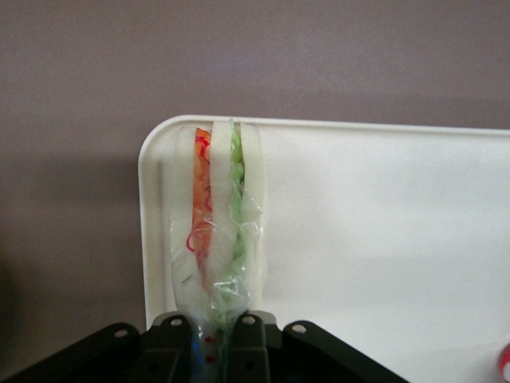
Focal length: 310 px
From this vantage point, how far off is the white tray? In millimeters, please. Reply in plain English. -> Approximately 227 mm.
